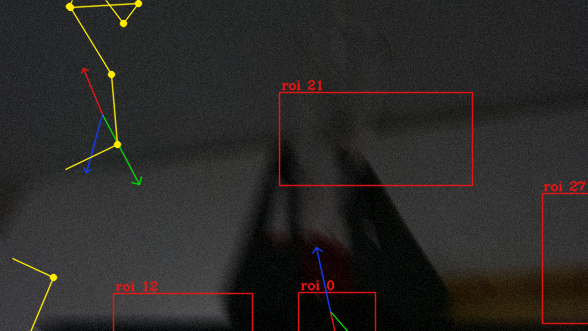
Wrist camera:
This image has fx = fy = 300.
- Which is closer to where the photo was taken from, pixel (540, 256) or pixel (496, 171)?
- pixel (540, 256)
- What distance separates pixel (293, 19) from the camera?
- about 0.220 m
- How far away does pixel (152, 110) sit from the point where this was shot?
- about 0.283 m
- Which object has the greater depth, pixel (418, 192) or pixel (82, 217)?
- pixel (82, 217)
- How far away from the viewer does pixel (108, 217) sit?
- about 0.316 m
